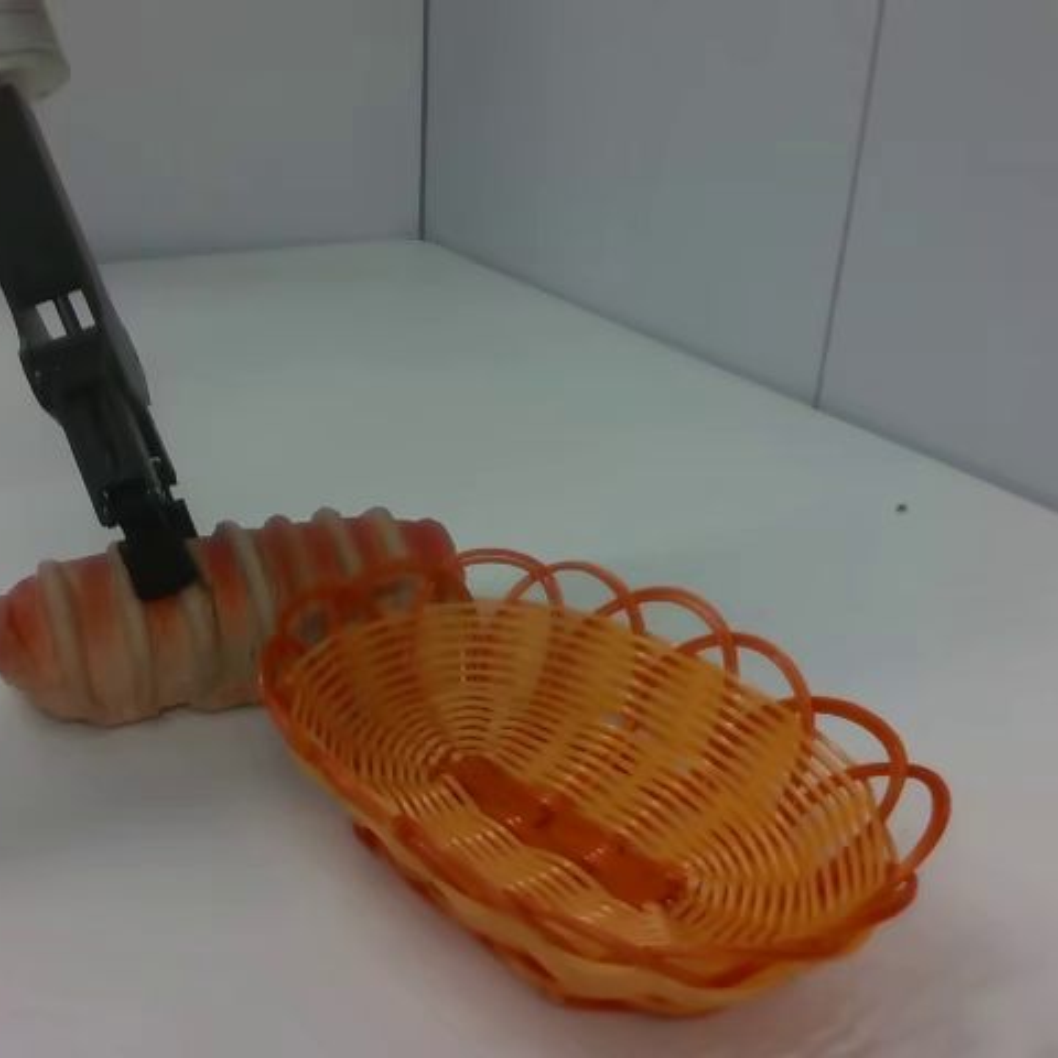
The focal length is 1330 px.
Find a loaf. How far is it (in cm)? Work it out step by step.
Location: (95, 644)
Opposite edges: (211, 537), (242, 706)
Span in pixels = sqrt((242 - 211)^2 + (706 - 537)^2) = 172 px
Physical span: about 5.0 cm
Distance = focal length * physical span / span in pixels = 1330 * 5.0 / 172 = 38.7 cm
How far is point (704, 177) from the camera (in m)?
0.690
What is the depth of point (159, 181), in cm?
86.9
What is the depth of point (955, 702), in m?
0.406
